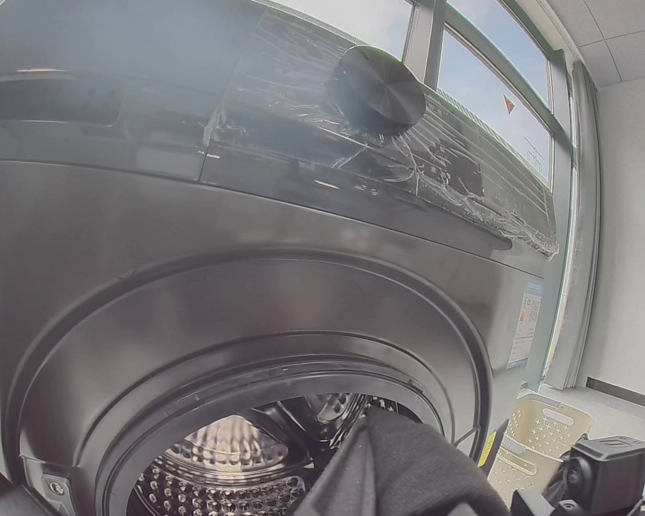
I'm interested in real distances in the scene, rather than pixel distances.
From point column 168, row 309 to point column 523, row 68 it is two hundred twenty-four centimetres.
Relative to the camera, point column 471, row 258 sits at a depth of nineteen centimetres.
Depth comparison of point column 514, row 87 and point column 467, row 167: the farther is point column 514, row 87.
